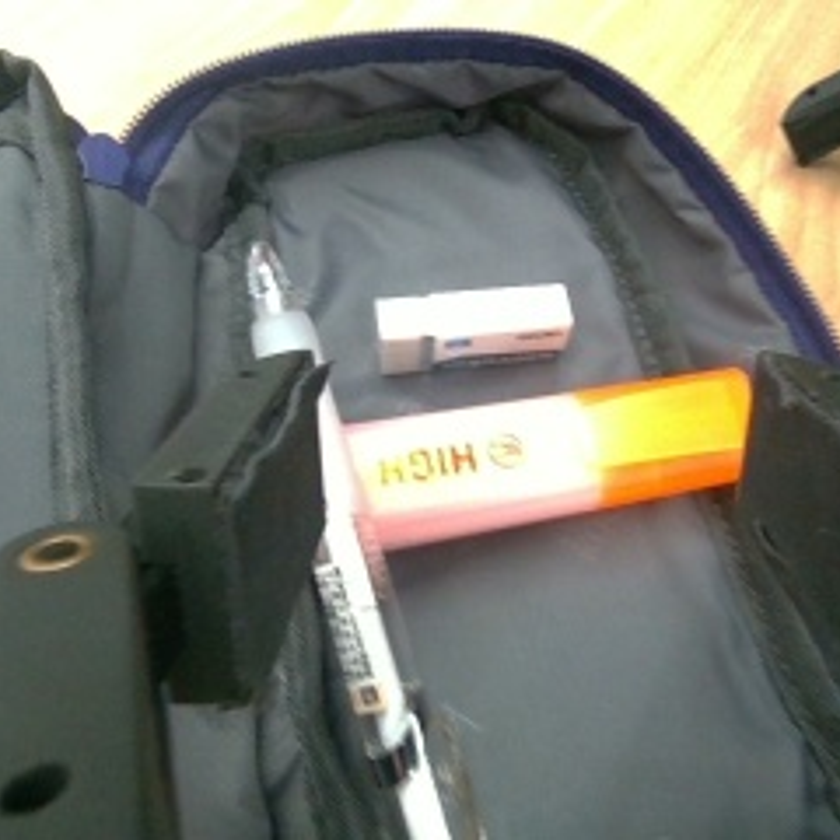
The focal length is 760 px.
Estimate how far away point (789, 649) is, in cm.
15.5
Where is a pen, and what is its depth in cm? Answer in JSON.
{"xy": [281, 330], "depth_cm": 16.4}
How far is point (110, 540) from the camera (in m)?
0.073
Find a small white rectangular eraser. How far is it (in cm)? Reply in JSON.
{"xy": [505, 323], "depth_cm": 16.8}
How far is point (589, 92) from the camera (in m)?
0.186
